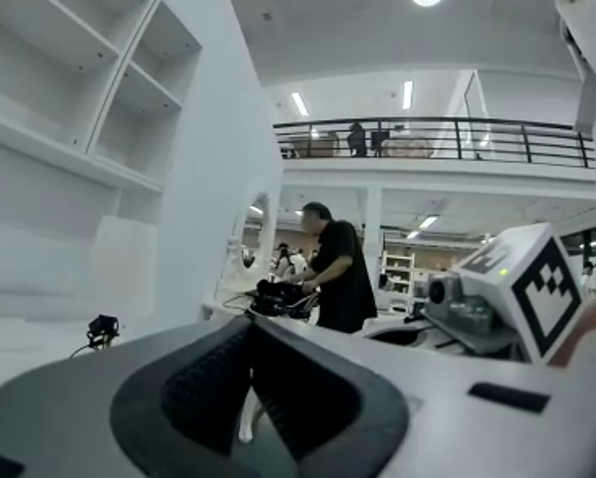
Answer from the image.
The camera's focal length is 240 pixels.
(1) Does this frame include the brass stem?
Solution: no
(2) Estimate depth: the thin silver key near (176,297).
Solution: no thin silver key in this image
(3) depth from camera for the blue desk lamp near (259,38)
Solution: no blue desk lamp visible
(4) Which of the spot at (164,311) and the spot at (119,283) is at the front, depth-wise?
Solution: the spot at (119,283)
